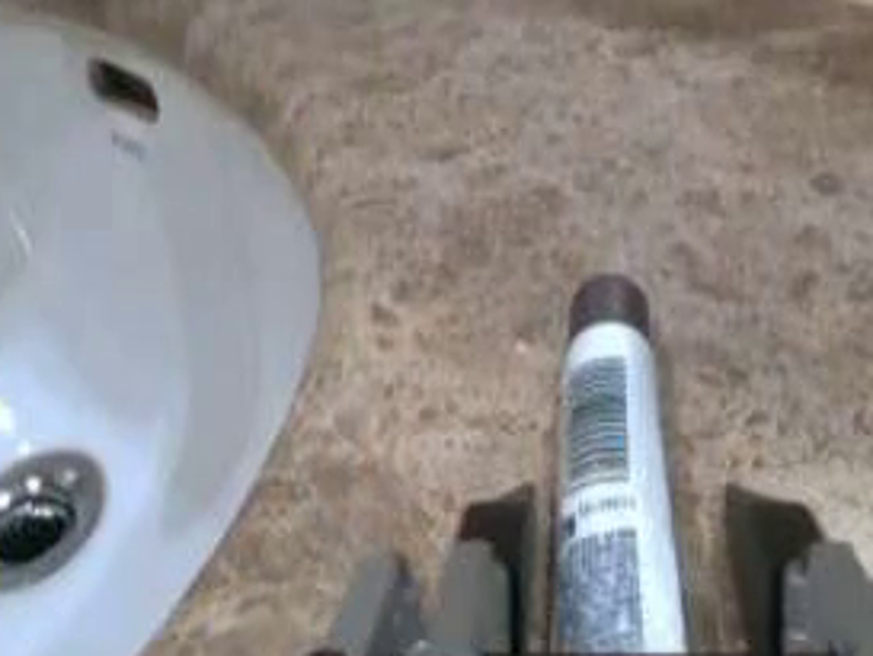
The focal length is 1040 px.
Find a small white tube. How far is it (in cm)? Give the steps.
Pixel: (605, 408)
Edges: (558, 465), (666, 465)
Size in pixels = 666 - 558 = 108 px
True size ~ 2.3 cm
Distance from the camera = focal length * true size / size in pixels = 1040 * 2.3 / 108 = 22.1 cm
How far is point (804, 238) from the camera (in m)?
0.296
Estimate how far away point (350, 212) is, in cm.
31.9
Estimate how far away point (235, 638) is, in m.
0.220
